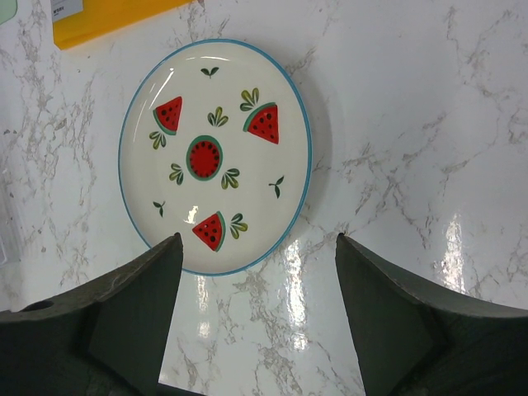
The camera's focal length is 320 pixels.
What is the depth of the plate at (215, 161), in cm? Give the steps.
Real size ≈ 20.2 cm
Opposite edges: (209, 40), (219, 274)
Size in pixels = √((219 - 209)² + (274 - 40)²) = 234 px
Distance from the camera = focal length × real size / size in pixels = 320 × 20.2 / 234 = 27.6 cm
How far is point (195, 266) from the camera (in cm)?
29.6
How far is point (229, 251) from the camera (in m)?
0.28
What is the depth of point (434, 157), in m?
0.22
